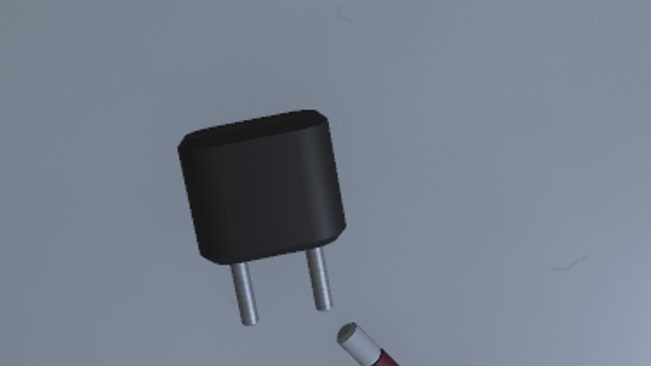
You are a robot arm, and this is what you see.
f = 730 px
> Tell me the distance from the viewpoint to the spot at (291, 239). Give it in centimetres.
17.1
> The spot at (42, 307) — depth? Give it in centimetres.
18.6
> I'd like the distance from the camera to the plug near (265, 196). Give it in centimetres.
16.8
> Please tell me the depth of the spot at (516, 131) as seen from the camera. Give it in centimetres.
19.3
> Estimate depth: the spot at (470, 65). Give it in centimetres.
18.8
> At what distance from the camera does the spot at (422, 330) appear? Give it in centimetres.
20.2
